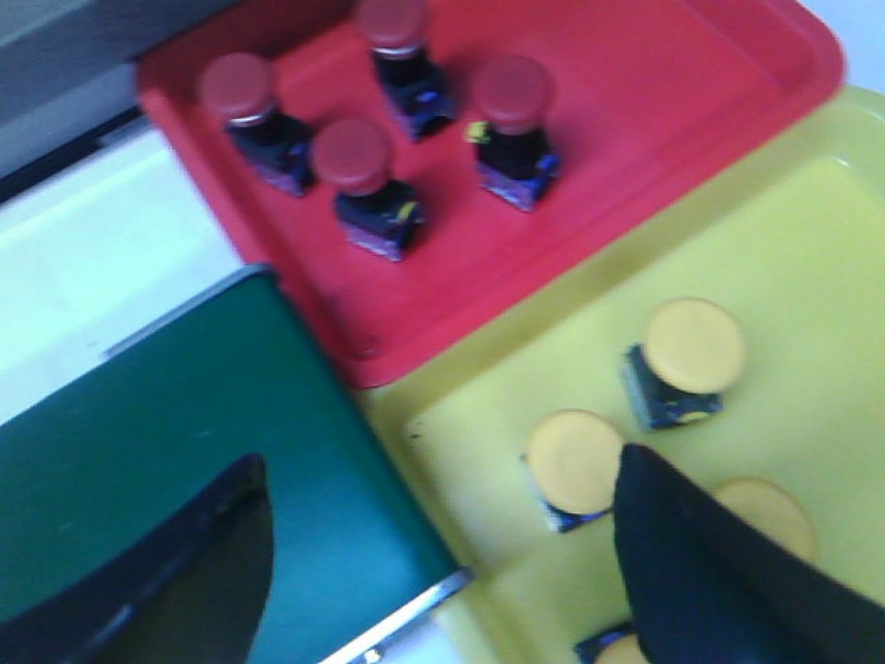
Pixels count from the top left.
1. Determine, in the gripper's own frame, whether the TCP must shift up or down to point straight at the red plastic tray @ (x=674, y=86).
Up
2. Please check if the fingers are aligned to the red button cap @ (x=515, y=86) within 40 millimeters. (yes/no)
No
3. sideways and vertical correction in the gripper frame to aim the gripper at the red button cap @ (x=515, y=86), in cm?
Right: 3.0 centimeters / up: 6.0 centimeters
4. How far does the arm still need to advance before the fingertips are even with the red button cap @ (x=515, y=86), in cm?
23.1 centimeters
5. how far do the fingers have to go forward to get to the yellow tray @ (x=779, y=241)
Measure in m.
0.249 meters
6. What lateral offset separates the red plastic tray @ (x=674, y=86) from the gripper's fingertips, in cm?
Right: 13.1 centimeters
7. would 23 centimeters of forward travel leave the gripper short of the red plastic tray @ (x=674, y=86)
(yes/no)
Yes
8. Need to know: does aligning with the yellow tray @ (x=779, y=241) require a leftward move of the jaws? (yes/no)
No
